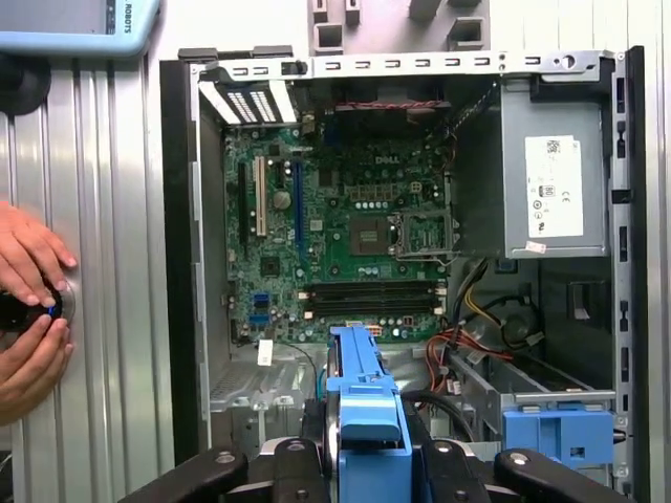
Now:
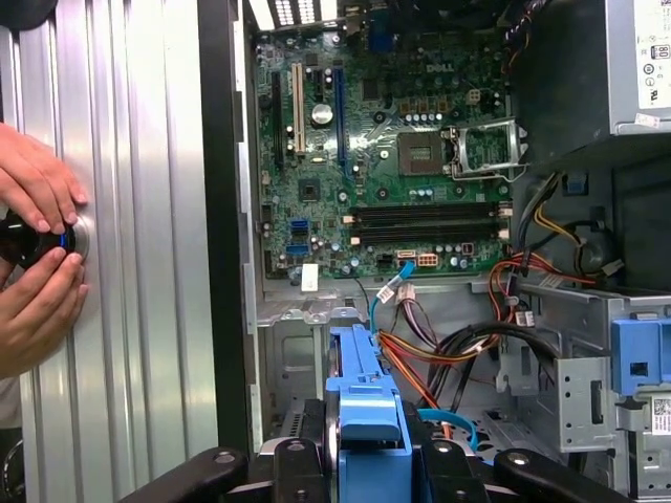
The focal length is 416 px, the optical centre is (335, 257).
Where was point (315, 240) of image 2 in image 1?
[274, 312]
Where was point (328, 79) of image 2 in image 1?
[287, 170]
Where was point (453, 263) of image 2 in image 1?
[395, 334]
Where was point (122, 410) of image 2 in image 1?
[103, 454]
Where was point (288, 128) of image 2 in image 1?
[252, 211]
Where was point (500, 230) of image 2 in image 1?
[435, 308]
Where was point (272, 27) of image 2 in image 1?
[238, 123]
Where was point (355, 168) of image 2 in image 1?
[311, 247]
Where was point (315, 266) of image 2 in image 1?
[271, 341]
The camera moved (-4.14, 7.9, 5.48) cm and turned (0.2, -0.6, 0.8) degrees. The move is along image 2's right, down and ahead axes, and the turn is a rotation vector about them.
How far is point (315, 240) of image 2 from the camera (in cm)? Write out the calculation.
In image 1: (274, 312)
Lens distortion: small
Corrected for the turn = (274, 312) rotated by (-0.2, 0.6, -0.8) degrees = (279, 314)
Parallax in y = 314 - 240 = 74 px
Pixels from centre = 314 - 257 = 57 px
Depth = (focal length * move down - pixels from centre * move ahead) / parallax = (416 * 7.9 - 57 * 5.48) / 74 = (3286.4 - 312.36) / 74 = 2974.04 / 74 = 40.2 cm
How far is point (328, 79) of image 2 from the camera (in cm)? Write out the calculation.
In image 1: (287, 170)
Lens distortion: small
Corrected for the turn = (287, 170) rotated by (-0.2, 0.6, -0.8) degrees = (290, 172)
Parallax in y = 172 - 79 = 93 px
Pixels from centre = 172 - 257 = -85 px
Depth = (focal length * move down - pixels from centre * move ahead) / parallax = (416 * 7.9 - (-85) * 5.48) / 93 = (3286.4 - (-465.8)) / 93 = 3752.2 / 93 = 40.3 cm
